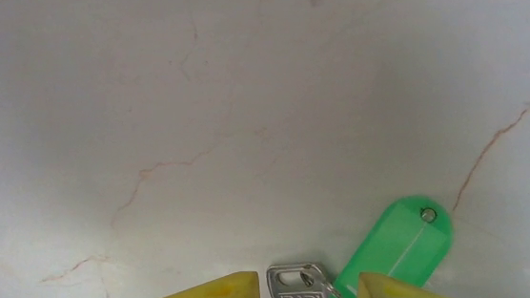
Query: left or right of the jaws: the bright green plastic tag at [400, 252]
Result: Right
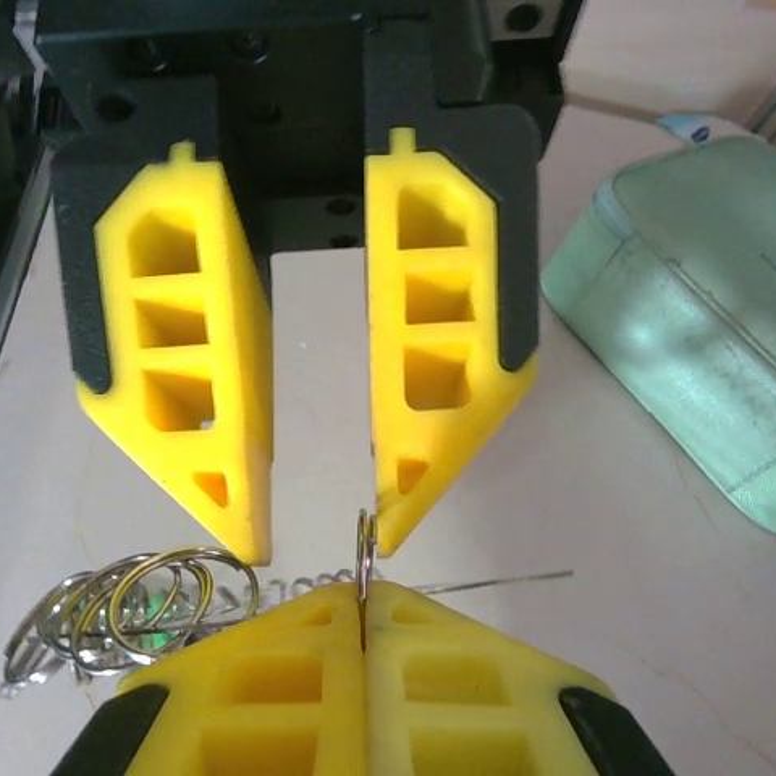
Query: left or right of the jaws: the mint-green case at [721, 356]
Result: Right
